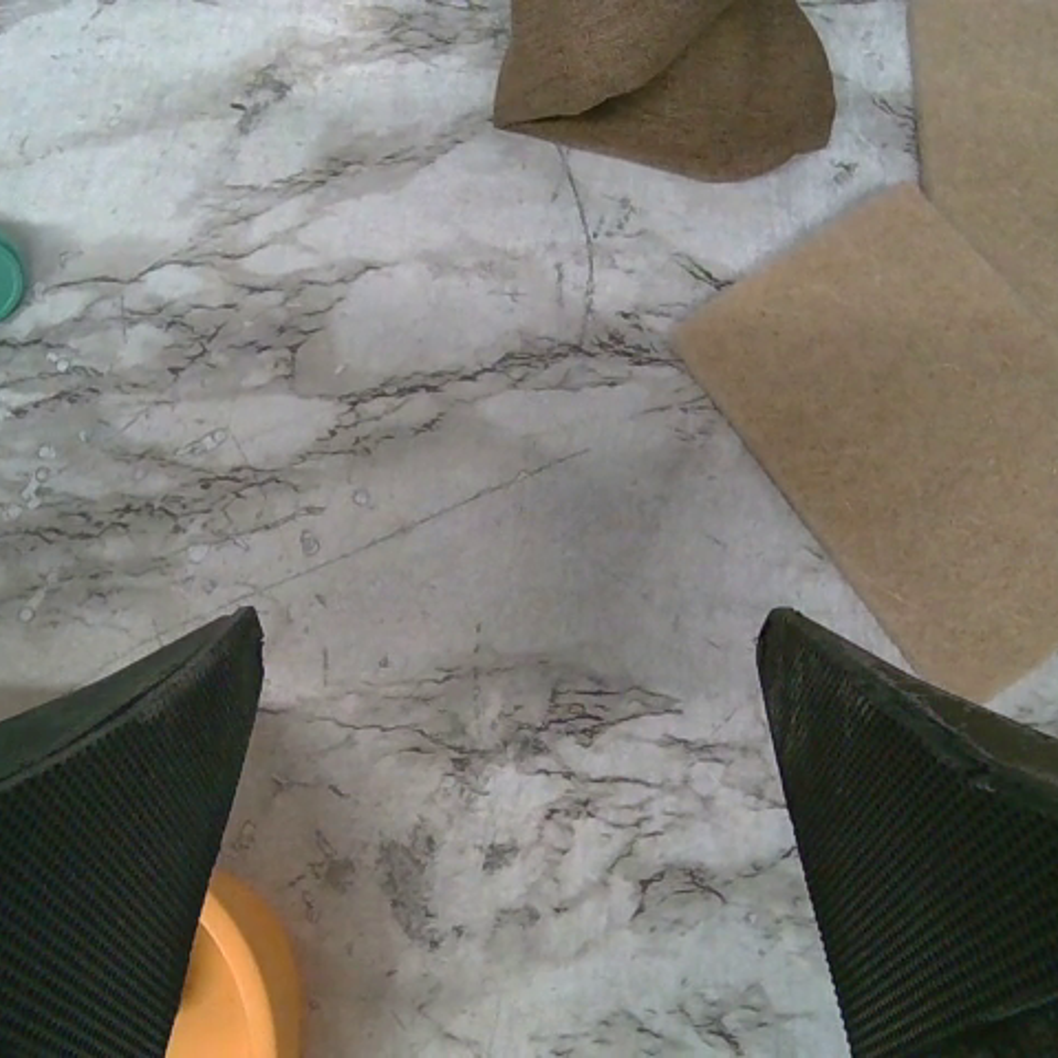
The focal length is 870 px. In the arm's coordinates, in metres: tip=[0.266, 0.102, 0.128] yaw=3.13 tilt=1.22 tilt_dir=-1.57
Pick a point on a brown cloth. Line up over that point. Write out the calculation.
Brown cloth: at (706, 89)
Where the gripper would land: (521, 725)
Offset right in the picture ≈ 0.063 m
Offset up in the picture ≈ 0.201 m
Picture right, in the arm's axes = (cos(yaw), sin(yaw)) = (cos(3.13), sin(3.13)) = (-1.000, 0.012)
Picture up, in the arm's axes = (-sin(yaw), cos(yaw)) = (-0.012, -1.000)
Move = offset right * picture right + offset up * picture up = 0.063 * (-1.000, 0.012) + 0.201 * (-0.012, -1.000) = (-0.065, -0.200) m
Goal = tip + move = (0.266, 0.102) + (-0.065, -0.200) = (0.201, -0.098) m
Length of the move = sqrt((-0.065)^2 + (-0.200)^2) = 0.210 m
Lined up already (within 0.02 m)? 0.210 >= 0.02, so no
